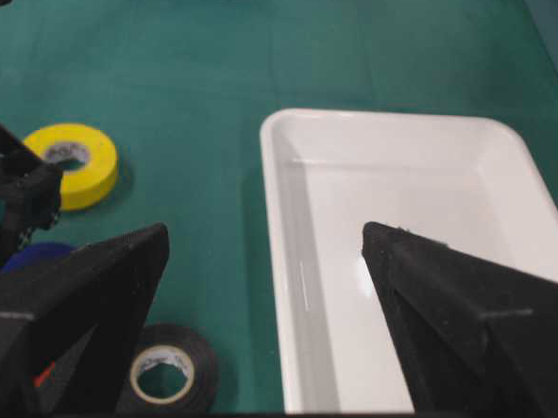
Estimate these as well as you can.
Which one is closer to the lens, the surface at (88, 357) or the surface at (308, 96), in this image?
surface at (88, 357)
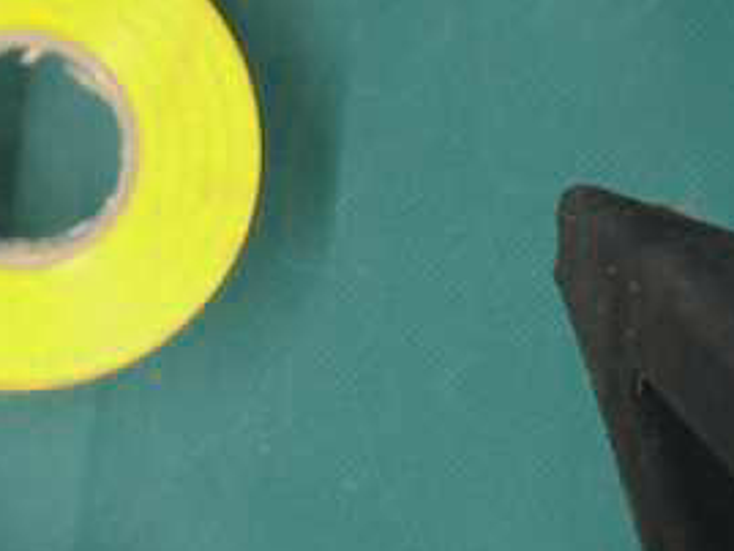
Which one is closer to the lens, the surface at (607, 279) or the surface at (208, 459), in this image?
surface at (607, 279)
